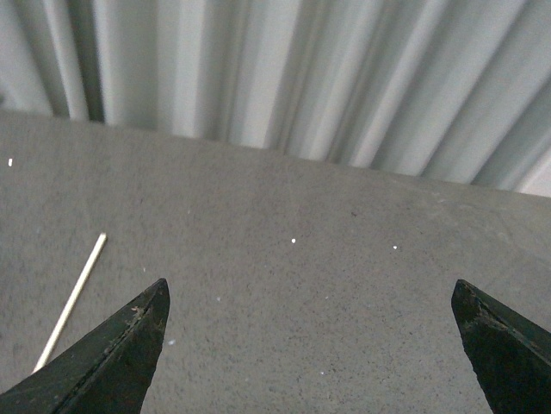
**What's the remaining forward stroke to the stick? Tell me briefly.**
Roughly 20.0 cm ahead of the tips.

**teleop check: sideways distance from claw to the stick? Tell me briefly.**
21.3 cm to the left, roughly.

